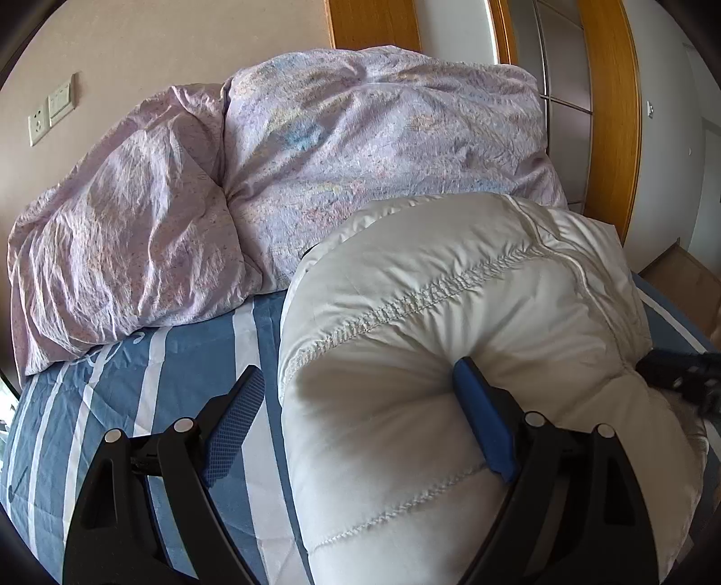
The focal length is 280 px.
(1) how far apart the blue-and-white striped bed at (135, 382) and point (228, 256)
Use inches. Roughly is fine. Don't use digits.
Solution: Eight inches.
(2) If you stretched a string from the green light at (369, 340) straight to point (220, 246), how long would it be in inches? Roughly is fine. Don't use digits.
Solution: Not in frame.
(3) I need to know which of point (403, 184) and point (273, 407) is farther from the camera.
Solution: Point (403, 184).
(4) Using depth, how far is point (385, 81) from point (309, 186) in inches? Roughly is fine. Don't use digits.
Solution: Eight inches.
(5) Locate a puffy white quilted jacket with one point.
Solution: (451, 315)
